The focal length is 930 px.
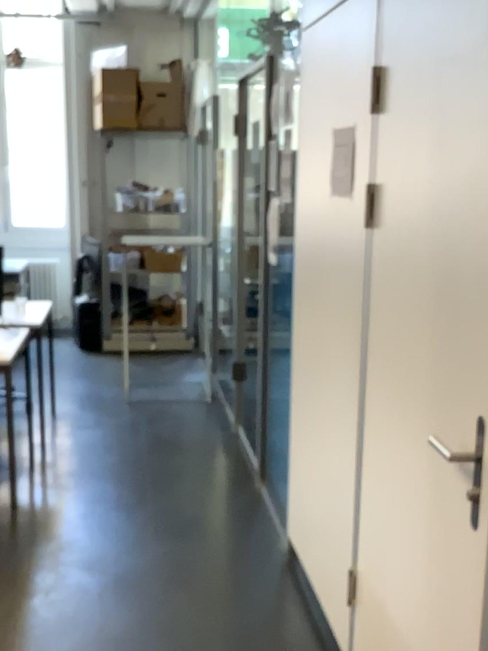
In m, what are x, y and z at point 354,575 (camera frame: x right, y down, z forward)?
(0.33, 0.74, 2.73)

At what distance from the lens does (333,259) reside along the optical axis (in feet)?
10.7

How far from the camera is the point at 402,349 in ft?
7.66

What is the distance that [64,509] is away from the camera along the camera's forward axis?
4309mm

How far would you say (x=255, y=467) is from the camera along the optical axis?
4790 mm

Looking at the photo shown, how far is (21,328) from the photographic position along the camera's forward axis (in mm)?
4655

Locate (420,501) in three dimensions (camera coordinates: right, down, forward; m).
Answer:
(0.41, 0.41, 2.18)

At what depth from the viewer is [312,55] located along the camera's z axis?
3.36 metres

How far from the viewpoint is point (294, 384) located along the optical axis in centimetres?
366

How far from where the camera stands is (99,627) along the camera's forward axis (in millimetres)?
3214

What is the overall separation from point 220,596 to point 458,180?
2093mm

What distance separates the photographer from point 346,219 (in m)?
3.14

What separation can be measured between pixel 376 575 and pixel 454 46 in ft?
4.54

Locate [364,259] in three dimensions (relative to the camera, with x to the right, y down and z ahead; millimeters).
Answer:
(332, -184, 2610)
